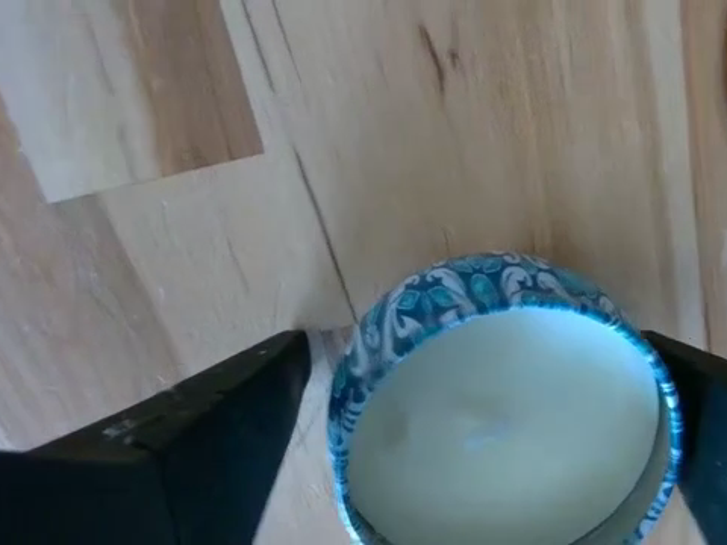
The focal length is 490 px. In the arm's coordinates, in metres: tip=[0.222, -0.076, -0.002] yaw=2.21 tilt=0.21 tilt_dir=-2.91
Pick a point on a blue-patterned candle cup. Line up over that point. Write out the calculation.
Blue-patterned candle cup: at (502, 407)
Where the gripper would land: (471, 362)
Offset right in the image ~ 0.001 m
Offset up in the image ~ -0.001 m
Image right, in the arm's axes = (cos(yaw), sin(yaw)) = (cos(2.21), sin(2.21)) = (-0.597, 0.803)
Image up, in the arm's axes = (-sin(yaw), cos(yaw)) = (-0.803, -0.597)
Move = offset right * image right + offset up * image up = 0.001 * (-0.597, 0.803) + (-0.001) * (-0.803, -0.597) = (0.000, 0.001) m
Target = tip + move = (0.222, -0.076) + (0.000, 0.001) = (0.222, -0.075) m
Length of the move = sqrt(0.000**2 + 0.001**2) = 0.001 m
Lined up before moving (within 0.02 m)? 0.001 < 0.02, so yes
